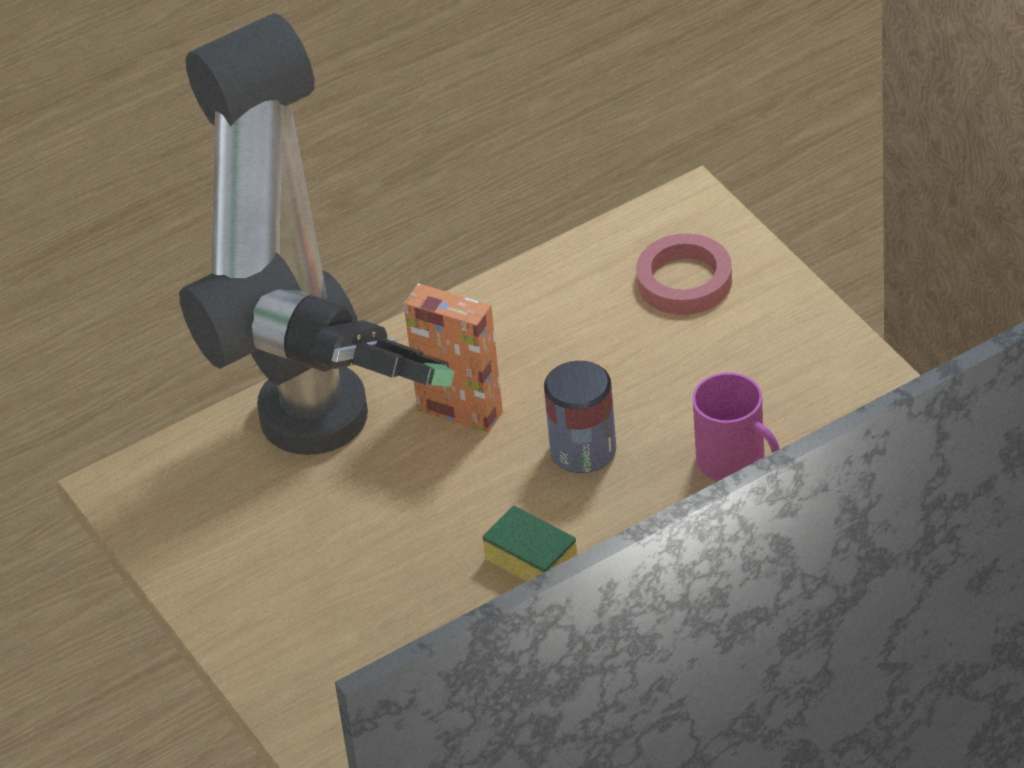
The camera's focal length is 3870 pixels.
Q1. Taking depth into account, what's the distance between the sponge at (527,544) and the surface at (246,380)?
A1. ~1.65 m

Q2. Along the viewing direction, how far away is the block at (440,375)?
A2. ~3.93 m

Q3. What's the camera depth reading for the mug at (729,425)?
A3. ~4.18 m

